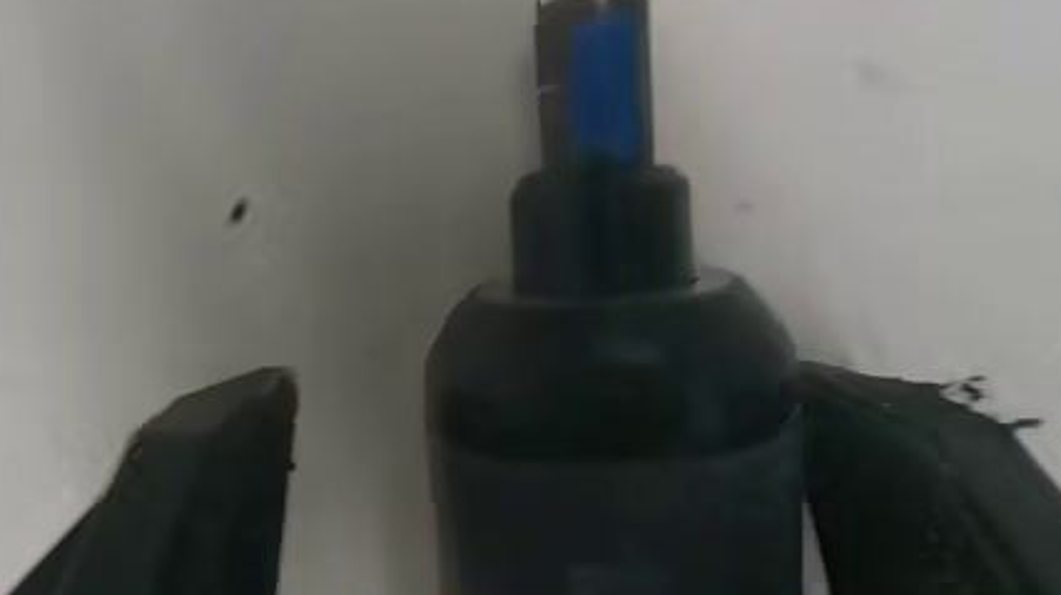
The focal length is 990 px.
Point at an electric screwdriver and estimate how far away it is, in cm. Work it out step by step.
Pixel: (616, 529)
Edges: (432, 446), (800, 446)
Size in the image = 800 - 432 = 368 px
Real size ≈ 3.2 cm
Distance = focal length * real size / size in the image = 990 * 3.2 / 368 = 8.6 cm
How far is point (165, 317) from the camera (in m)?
0.107
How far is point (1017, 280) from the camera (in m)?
0.094
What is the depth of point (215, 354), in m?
0.107
